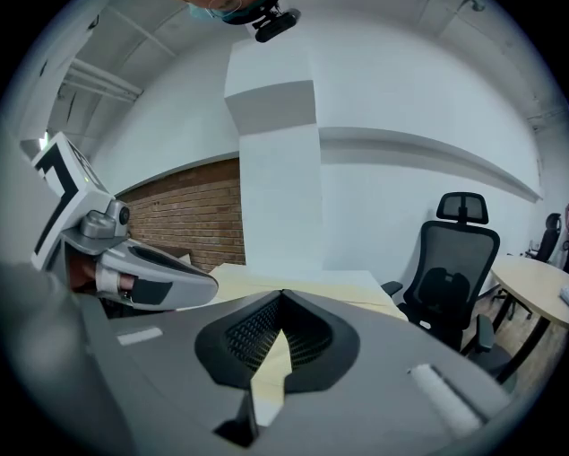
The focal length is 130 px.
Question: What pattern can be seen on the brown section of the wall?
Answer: It has a pattern of rows of bricks.

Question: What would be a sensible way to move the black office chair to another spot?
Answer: Hold its backrest and push gently.

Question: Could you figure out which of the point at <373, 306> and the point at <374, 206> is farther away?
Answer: The point at <374, 206>.

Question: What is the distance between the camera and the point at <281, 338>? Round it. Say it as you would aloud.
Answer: Twenty-eight centimetres.

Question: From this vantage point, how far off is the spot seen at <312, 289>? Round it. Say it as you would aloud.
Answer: Forty-nine centimetres.

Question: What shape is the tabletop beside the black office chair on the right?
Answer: The tabletop has a rounded shape.

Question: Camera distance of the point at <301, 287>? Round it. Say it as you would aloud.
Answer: Fifty centimetres.

